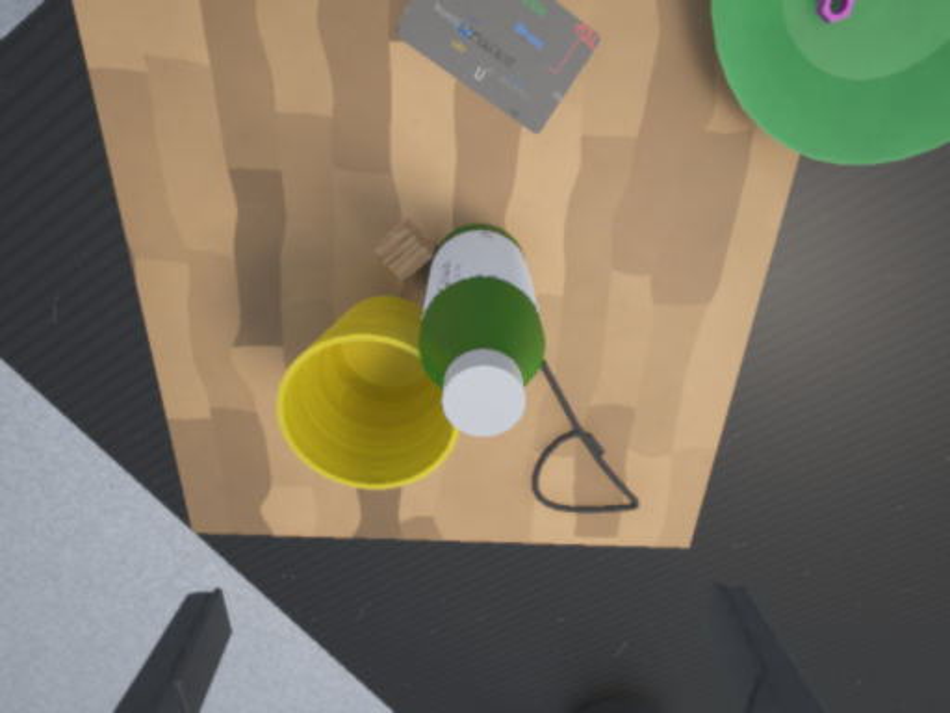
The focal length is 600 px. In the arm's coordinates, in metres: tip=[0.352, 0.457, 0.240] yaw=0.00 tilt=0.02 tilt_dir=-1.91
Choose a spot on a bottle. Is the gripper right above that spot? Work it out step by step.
Bottle: at (481, 329)
Where the gripper would land: (470, 220)
Gap right in the picture ≈ 0.004 m
Gap up in the picture ≈ -0.012 m
Picture right, in the arm's axes = (cos(yaw), sin(yaw)) = (cos(0.00), sin(0.00)) = (1.000, 0.000)
Picture up, in the arm's axes = (-sin(yaw), cos(yaw)) = (0.000, 1.000)
Move = gap right × picture right + gap up × picture up = 0.004 × (1.000, 0.000) + (-0.012) × (0.000, 1.000) = (0.004, -0.012) m
Target = tip + move = (0.352, 0.457) + (0.004, -0.012) = (0.356, 0.445) m
Distance to move = √(0.004² + (-0.012)²) = 0.013 m
Lined up (within 0.02 m)? 0.013 < 0.02, so yes
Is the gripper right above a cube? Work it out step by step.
Cube: at (405, 249)
Where the gripper would land: (470, 220)
Gap right in the picture ≈ -0.034 m
Gap up in the picture ≈ -0.010 m
Picture right, in the arm's axes = (cos(yaw), sin(yaw)) = (cos(0.00), sin(0.00)) = (1.000, 0.000)
Picture up, in the arm's axes = (-sin(yaw), cos(yaw)) = (0.000, 1.000)
Move = gap right × picture right + gap up × picture up = -0.034 × (1.000, 0.000) + (-0.010) × (0.000, 1.000) = (-0.034, -0.010) m
Target = tip + move = (0.352, 0.457) + (-0.034, -0.010) = (0.318, 0.447) m
Distance to move = √((-0.034)² + (-0.010)²) = 0.035 m
Lined up (within 0.02 m)? 0.035 ≥ 0.02, so no
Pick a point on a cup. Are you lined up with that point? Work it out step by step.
Cup: at (366, 400)
Where the gripper would land: (470, 220)
Gap right in the picture ≈ -0.063 m
Gap up in the picture ≈ -0.104 m
Picture right, in the arm's axes = (cos(yaw), sin(yaw)) = (cos(0.00), sin(0.00)) = (1.000, 0.000)
Picture up, in the arm's axes = (-sin(yaw), cos(yaw)) = (0.000, 1.000)
Move = gap right × picture right + gap up × picture up = -0.063 × (1.000, 0.000) + (-0.104) × (0.000, 1.000) = (-0.063, -0.104) m
Target = tip + move = (0.352, 0.457) + (-0.063, -0.104) = (0.289, 0.353) m
Distance to move = √((-0.063)² + (-0.104)²) = 0.122 m
Lined up (within 0.02 m)? 0.122 ≥ 0.02, so no
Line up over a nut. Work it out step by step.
Nut: at (828, 13)
Where the gripper would land: (470, 220)
Gap right in the picture ≈ 0.167 m
Gap up in the picture ≈ 0.098 m
Picture right, in the arm's axes = (cos(yaw), sin(yaw)) = (cos(0.00), sin(0.00)) = (1.000, 0.000)
Picture up, in the arm's axes = (-sin(yaw), cos(yaw)) = (0.000, 1.000)
Move = gap right × picture right + gap up × picture up = 0.167 × (1.000, 0.000) + 0.098 × (0.000, 1.000) = (0.167, 0.098) m
Target = tip + move = (0.352, 0.457) + (0.167, 0.098) = (0.519, 0.555) m
Distance to move = √(0.167² + 0.098²) = 0.194 m
Lined up already (within 0.02 m)? 0.194 ≥ 0.02, so no
